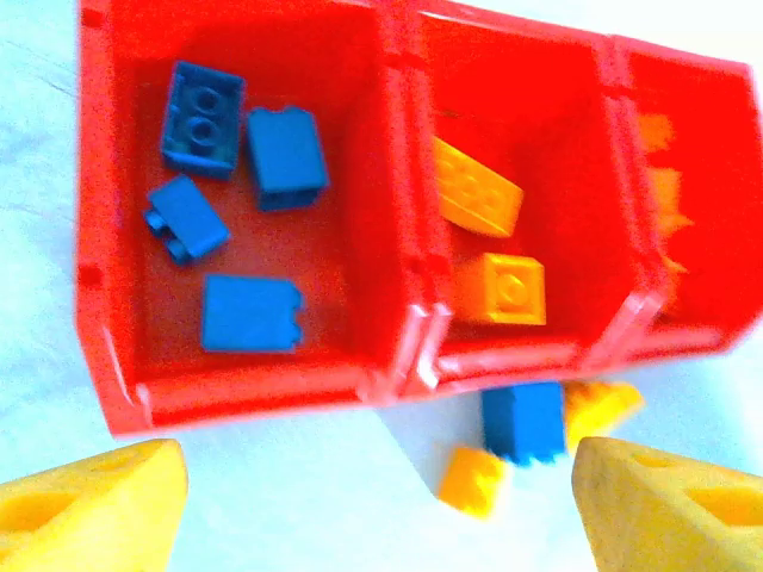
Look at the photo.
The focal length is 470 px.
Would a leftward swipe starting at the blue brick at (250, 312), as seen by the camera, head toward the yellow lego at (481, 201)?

no

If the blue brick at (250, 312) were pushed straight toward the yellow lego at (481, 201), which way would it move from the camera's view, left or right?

right

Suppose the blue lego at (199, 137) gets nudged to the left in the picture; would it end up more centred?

no

